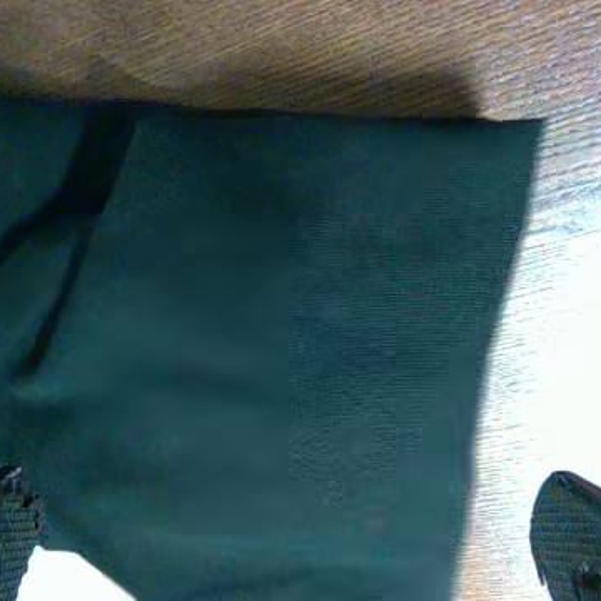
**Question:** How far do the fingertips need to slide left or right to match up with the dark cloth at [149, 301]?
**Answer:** left 5.2 cm

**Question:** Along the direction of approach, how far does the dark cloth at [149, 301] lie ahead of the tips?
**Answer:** 11.5 cm

